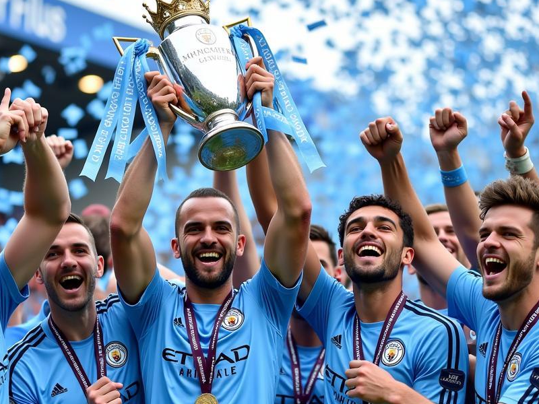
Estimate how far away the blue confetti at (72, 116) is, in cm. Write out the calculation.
Edge pixels: (82, 108), (67, 123)
Real span ≈ 13.9 cm
Apparent span = √((82 - 67)² + (123 - 108)²) = 21 px
Focal length ≈ 870 px
Depth = focal length × real span / apparent span = 870 × 13.9 / 21 = 575.9 cm
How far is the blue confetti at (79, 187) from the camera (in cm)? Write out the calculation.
Edge pixels: (78, 178), (78, 199)
Real span ≈ 17.2 cm
Apparent span = 199 - 178 = 21 px
Depth = focal length × real span / apparent span = 870 × 17.2 / 21 = 712.6 cm
